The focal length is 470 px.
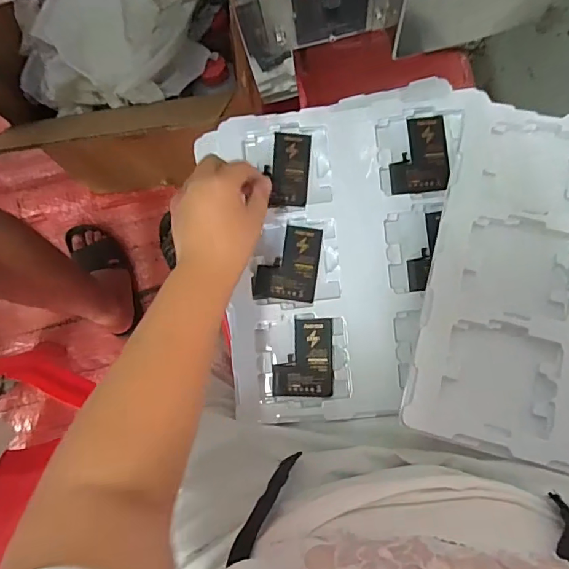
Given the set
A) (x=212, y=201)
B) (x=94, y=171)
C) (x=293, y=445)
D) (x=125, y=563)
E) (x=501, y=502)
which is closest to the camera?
(x=125, y=563)

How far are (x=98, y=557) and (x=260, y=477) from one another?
226mm

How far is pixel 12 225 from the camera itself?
720mm

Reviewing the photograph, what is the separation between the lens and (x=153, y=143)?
84.3cm

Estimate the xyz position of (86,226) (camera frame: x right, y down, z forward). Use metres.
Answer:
(-0.435, -0.127, 1.039)

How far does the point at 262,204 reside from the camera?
42.4cm

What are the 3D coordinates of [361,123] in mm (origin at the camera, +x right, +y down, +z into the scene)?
(80, -166, 490)

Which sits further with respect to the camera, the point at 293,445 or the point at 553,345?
the point at 293,445

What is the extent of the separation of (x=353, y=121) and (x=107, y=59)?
1.391 feet

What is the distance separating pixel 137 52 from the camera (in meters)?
0.705

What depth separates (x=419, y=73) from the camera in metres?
0.949

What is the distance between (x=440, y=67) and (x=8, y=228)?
0.843 m

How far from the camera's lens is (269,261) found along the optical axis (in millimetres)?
488

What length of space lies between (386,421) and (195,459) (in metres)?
0.187

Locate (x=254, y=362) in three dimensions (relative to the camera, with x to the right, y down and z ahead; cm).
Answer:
(-3.0, 7.9, 47.4)

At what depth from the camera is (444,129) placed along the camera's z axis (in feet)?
1.600

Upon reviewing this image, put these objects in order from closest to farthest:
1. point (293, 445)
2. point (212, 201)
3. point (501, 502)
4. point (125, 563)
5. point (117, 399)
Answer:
point (125, 563), point (117, 399), point (501, 502), point (212, 201), point (293, 445)

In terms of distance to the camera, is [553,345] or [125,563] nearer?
[125,563]

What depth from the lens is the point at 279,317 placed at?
1.583 ft

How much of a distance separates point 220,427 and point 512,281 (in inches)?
12.00

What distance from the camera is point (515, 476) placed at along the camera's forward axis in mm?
372

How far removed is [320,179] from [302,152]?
34 mm

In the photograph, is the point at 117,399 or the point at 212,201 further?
the point at 212,201
